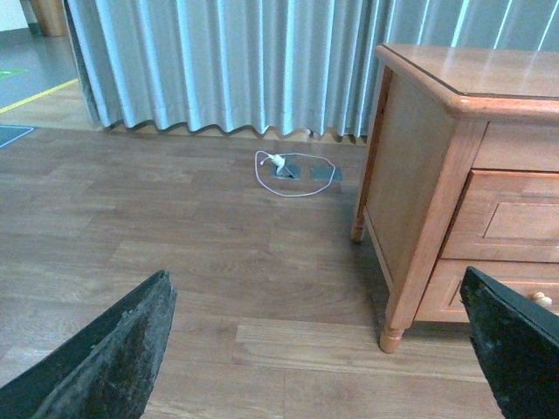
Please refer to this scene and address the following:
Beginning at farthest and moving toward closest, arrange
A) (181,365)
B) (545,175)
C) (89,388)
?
(181,365) > (545,175) > (89,388)

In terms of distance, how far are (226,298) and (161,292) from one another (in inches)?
29.63

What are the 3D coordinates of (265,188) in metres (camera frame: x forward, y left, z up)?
(1.249, 0.051, 0.092)

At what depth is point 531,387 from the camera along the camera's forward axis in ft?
0.244

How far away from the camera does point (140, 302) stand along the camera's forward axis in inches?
3.17

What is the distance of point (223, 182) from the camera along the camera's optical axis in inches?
50.31

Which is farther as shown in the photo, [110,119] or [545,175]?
[110,119]

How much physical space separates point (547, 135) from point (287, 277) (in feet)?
2.004

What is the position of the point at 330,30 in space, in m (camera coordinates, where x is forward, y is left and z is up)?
(1.355, -0.201, 0.719)

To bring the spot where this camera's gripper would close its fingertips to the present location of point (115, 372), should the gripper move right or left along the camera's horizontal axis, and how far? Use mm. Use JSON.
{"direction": "left", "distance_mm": 43}

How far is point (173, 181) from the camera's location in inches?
49.88

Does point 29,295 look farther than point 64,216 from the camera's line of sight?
No

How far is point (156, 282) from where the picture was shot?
0.088 meters

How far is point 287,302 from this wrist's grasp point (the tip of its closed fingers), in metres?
0.731

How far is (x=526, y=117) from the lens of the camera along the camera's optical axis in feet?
1.293

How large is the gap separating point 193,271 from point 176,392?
0.322 metres

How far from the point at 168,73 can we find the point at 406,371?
141.5cm

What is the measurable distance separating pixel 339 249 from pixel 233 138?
0.873m

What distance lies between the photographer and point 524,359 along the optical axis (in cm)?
7.6

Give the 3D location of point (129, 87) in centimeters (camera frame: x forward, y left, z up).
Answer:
(152.6, 66.0, 56.0)

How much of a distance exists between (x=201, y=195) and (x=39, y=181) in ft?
1.927

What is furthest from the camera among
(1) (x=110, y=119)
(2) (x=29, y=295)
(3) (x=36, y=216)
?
(1) (x=110, y=119)

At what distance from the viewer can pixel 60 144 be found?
1.492 m

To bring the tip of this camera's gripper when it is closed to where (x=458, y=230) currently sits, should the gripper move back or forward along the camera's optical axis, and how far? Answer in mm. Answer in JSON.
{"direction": "forward", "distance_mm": 401}

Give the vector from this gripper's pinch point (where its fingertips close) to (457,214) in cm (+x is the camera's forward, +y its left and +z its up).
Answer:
(38.5, -24.1, 2.2)

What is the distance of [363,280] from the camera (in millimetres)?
880

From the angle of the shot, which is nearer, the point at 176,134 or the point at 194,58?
the point at 194,58
